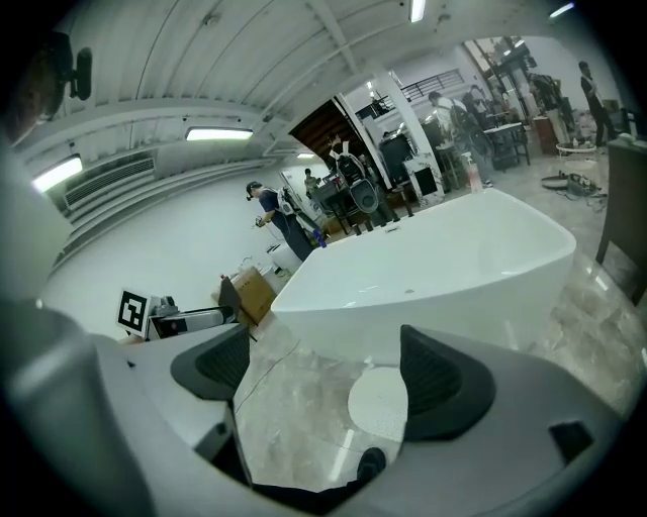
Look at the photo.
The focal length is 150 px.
Which of these two is further from the camera: the surface at x=371, y=281, the surface at x=320, y=267? Answer in a sentence. In this photo, of the surface at x=371, y=281 and the surface at x=320, y=267, the more distant one is the surface at x=320, y=267.
Which of these two is further from the camera: the surface at x=320, y=146, the surface at x=293, y=379? Answer in a sentence. In this photo, of the surface at x=320, y=146 and the surface at x=293, y=379, the more distant one is the surface at x=320, y=146.
Which of these two is further from the camera: the surface at x=455, y=265, the surface at x=206, y=307? Answer in a sentence. In this photo, of the surface at x=455, y=265 and the surface at x=206, y=307, the more distant one is the surface at x=206, y=307.
please estimate depth for the surface at x=451, y=294
Measure in inches. Answer in a sentence. The estimated depth of the surface at x=451, y=294 from the camera is 14.6 in.
